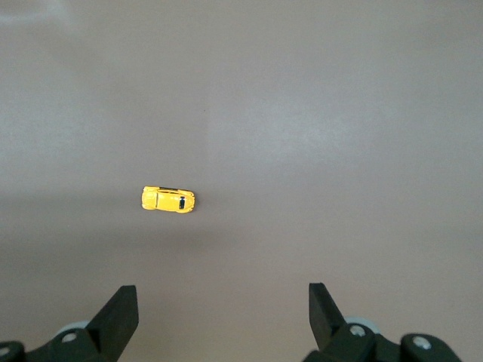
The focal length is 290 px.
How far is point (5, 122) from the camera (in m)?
0.586
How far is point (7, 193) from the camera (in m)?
0.598
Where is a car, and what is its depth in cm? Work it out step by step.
Location: (169, 200)
Edge pixels: (141, 197), (195, 202)
Size in pixels = sqrt((195 - 141)^2 + (202 - 197)^2) = 54 px
Real size: about 10.7 cm
Depth = focal length * real size / size in pixels = 290 * 10.7 / 54 = 57.5 cm
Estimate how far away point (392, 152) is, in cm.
58.9
